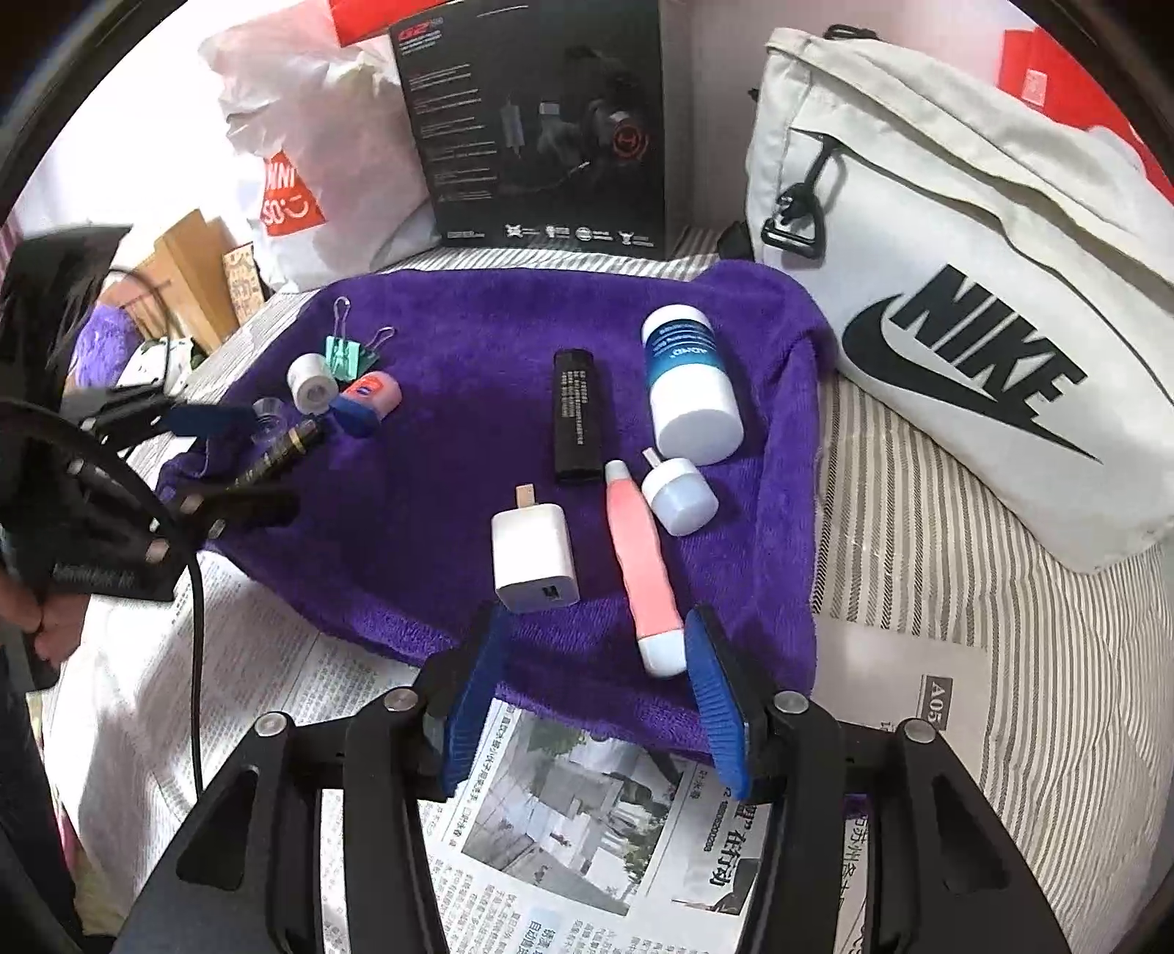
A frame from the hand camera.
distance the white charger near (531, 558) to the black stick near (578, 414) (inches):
3.1
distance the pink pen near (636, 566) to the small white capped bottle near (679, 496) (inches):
1.1
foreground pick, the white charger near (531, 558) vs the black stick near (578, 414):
white charger
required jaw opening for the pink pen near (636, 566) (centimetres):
1.6
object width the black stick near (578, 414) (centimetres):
2.1
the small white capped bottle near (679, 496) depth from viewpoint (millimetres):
159
